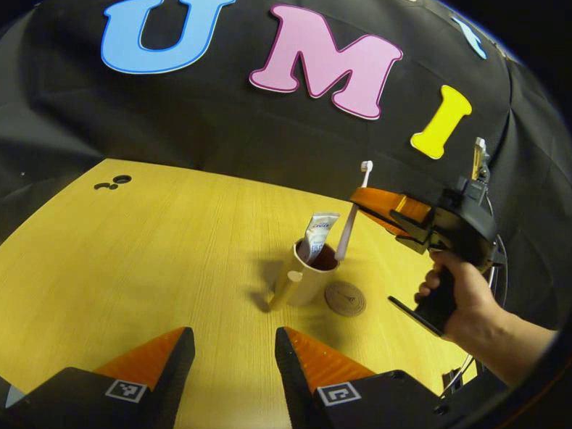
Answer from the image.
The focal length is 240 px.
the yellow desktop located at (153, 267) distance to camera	33.8 cm
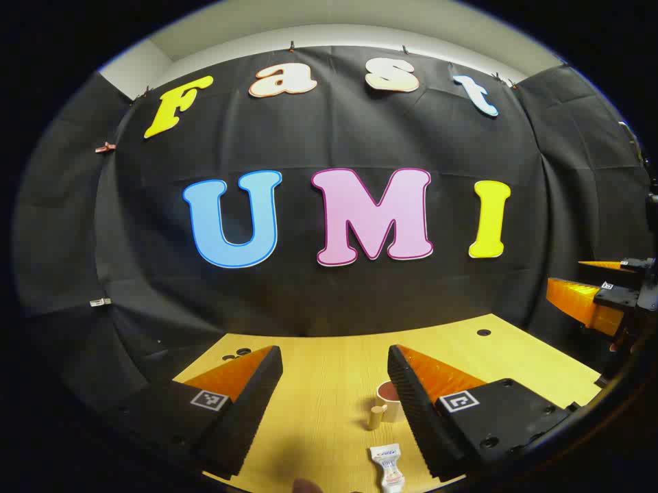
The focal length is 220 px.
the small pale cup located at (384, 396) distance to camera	31.4 cm
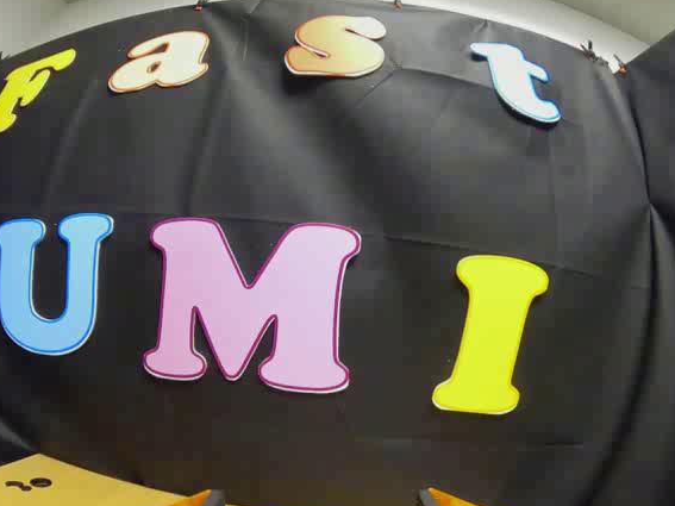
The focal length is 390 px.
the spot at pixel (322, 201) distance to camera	64.0 cm
